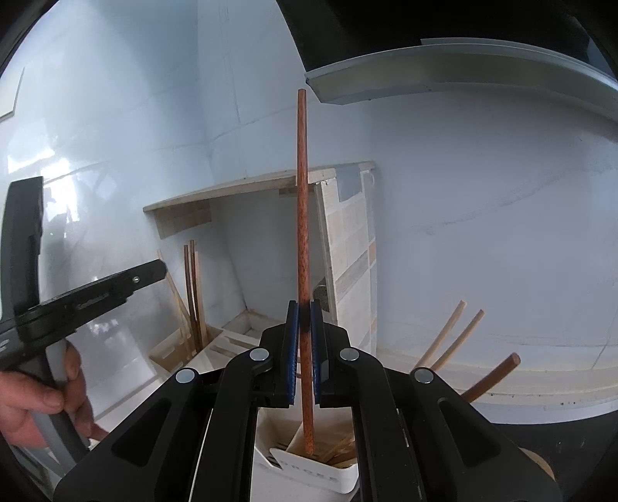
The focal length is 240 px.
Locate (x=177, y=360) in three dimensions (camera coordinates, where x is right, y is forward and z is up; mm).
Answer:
(-136, 201, -113)

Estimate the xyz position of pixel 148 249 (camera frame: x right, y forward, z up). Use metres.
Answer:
(-0.247, 0.308, 0.005)

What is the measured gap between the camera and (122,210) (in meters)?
0.264

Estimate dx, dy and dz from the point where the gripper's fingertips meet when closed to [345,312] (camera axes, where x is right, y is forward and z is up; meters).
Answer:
(0.031, 0.070, -0.015)

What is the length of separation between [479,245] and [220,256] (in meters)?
0.417

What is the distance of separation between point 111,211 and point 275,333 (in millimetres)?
322

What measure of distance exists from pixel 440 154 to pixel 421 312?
0.193m

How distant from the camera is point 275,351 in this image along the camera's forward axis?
0.087 meters

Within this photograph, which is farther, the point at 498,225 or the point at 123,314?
the point at 123,314

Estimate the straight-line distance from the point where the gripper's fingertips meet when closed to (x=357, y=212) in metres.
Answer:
0.113

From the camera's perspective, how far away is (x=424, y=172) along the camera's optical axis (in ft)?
0.701

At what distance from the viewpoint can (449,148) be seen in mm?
189

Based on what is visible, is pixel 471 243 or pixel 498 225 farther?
pixel 471 243

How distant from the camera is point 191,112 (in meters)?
0.331

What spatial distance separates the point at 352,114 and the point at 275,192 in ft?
0.499

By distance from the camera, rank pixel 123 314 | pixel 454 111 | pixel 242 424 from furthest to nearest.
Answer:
pixel 123 314 → pixel 454 111 → pixel 242 424

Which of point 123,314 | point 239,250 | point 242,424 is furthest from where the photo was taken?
point 239,250

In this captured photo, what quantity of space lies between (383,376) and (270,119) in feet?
1.058

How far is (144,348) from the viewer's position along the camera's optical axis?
0.299 meters

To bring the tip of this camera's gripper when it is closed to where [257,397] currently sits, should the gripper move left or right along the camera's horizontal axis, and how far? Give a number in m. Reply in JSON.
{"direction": "left", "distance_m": 0.017}

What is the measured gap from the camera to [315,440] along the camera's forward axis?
17.4 centimetres

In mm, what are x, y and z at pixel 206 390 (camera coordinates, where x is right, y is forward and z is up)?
(-34, 65, -47)

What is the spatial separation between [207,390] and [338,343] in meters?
0.053

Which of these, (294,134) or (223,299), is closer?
(294,134)

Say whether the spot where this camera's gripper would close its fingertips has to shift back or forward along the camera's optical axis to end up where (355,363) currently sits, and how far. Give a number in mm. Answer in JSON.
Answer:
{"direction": "back", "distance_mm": 55}

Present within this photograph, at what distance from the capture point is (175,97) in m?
0.296

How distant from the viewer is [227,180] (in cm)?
37.4
